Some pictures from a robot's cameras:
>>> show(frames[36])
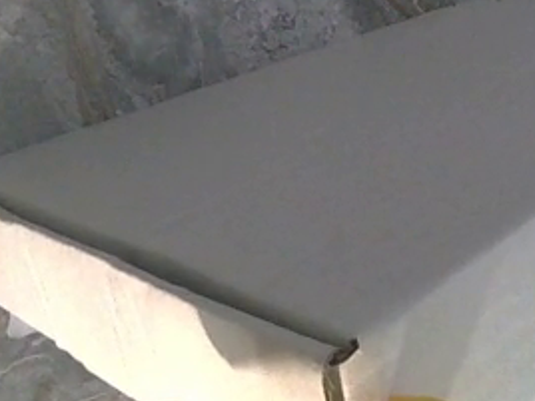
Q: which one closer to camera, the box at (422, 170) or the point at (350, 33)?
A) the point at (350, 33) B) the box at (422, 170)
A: B)
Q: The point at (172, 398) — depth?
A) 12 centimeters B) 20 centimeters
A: A)
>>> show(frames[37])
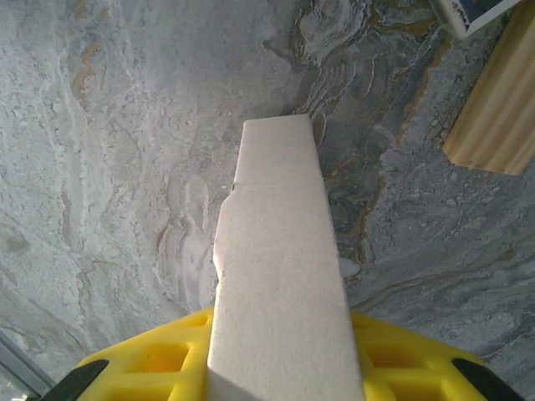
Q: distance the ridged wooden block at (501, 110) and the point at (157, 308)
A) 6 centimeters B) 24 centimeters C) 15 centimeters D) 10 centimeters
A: B)
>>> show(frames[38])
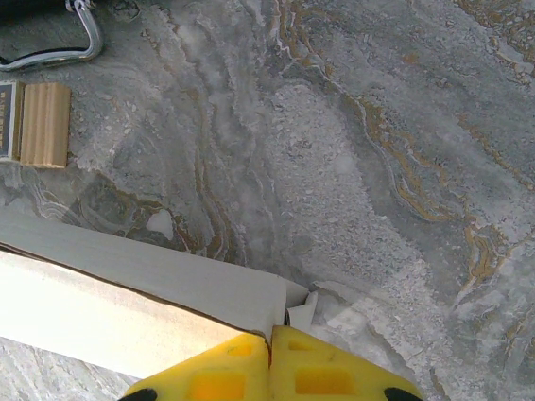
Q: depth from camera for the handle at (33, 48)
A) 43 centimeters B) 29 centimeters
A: B)
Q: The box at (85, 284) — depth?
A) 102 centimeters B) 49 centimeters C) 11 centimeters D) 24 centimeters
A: C)
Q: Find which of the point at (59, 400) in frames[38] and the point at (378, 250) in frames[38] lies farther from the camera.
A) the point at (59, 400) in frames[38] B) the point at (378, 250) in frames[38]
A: A)
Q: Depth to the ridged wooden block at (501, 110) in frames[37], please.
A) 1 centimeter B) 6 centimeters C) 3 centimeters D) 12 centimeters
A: D)
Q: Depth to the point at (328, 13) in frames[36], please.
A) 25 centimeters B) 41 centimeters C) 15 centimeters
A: A)
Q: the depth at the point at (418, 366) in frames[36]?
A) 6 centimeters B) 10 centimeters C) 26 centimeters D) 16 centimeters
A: B)
